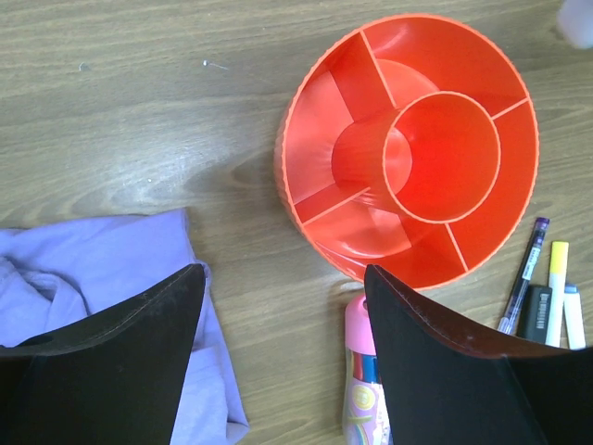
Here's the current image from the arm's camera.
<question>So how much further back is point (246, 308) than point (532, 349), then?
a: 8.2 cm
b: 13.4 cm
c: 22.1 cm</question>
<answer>c: 22.1 cm</answer>
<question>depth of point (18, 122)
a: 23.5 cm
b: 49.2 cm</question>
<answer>a: 23.5 cm</answer>
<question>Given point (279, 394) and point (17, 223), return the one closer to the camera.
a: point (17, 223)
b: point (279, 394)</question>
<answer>a: point (17, 223)</answer>
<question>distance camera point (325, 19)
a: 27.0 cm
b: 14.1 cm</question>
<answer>a: 27.0 cm</answer>
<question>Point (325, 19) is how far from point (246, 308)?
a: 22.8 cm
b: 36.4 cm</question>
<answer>a: 22.8 cm</answer>
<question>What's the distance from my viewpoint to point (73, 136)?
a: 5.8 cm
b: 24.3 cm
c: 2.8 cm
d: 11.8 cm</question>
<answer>b: 24.3 cm</answer>
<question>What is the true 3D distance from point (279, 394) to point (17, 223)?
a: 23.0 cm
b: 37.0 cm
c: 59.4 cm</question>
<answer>a: 23.0 cm</answer>
